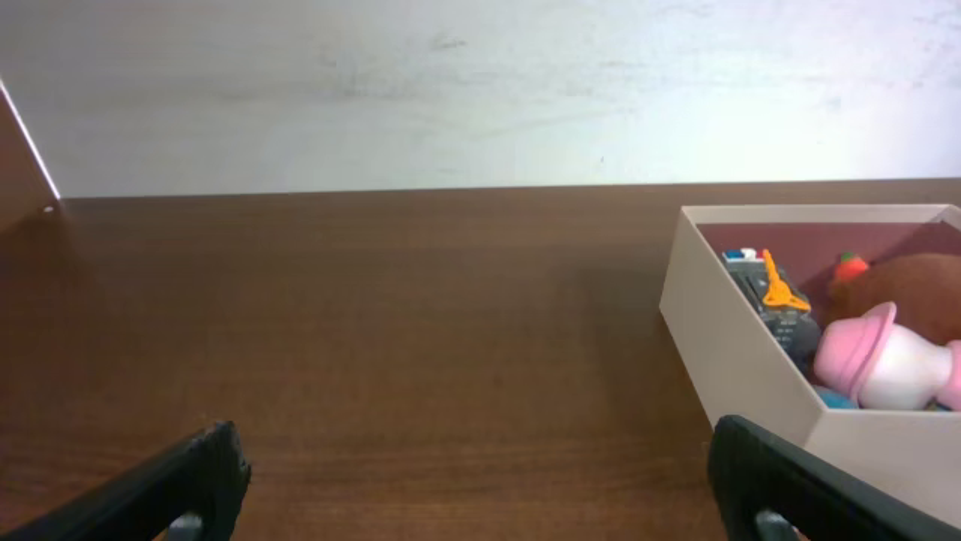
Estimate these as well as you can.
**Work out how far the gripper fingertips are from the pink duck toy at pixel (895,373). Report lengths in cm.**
25.7 cm

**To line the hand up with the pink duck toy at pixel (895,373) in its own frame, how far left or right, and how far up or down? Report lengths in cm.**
right by 20.9 cm / down by 8.1 cm

